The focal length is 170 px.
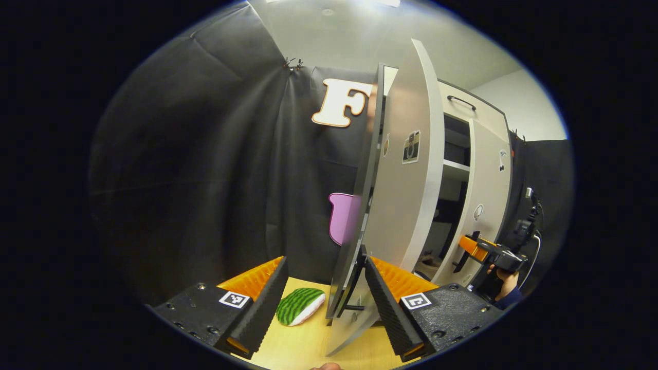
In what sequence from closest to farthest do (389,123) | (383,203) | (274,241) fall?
(383,203) → (389,123) → (274,241)

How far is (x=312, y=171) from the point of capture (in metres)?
0.738

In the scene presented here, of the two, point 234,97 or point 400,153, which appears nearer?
point 400,153

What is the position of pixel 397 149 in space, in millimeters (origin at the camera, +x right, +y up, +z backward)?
(101, 65, -223)

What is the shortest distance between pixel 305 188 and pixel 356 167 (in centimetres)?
25.6

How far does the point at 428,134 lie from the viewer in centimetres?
11.6

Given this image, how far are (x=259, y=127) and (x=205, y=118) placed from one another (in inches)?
11.43

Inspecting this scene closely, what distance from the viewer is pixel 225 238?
43.1 cm

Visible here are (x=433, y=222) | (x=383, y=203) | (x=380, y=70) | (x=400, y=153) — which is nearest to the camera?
(x=400, y=153)

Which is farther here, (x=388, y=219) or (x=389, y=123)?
(x=389, y=123)

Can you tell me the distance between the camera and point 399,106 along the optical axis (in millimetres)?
226

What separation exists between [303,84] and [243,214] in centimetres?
75.3

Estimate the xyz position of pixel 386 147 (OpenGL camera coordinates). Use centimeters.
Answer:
(11.5, 9.3, -30.9)

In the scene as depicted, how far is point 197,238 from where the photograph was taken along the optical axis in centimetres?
30.0

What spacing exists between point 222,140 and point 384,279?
1.578ft

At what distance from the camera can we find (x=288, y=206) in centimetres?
76.4

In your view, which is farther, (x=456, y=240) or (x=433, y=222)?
(x=433, y=222)

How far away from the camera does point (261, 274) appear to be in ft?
0.329

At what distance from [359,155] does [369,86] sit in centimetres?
42.2

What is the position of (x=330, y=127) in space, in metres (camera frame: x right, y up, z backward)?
(0.006, 0.314, -0.703)

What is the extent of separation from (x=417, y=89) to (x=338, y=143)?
58.5cm

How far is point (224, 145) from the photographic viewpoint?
37.4 centimetres

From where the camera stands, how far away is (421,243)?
120 millimetres
